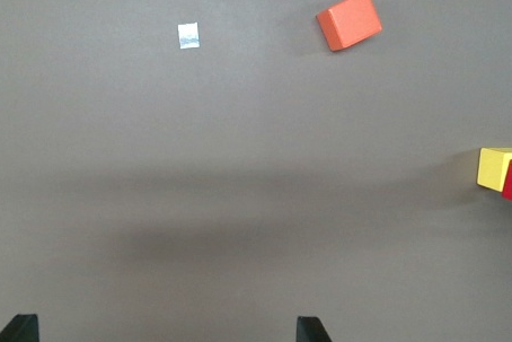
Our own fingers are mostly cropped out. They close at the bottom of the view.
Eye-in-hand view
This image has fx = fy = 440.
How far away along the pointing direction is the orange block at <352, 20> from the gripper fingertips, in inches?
13.8 in along the approach axis.
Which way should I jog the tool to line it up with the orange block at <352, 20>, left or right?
Going by the photo, right.
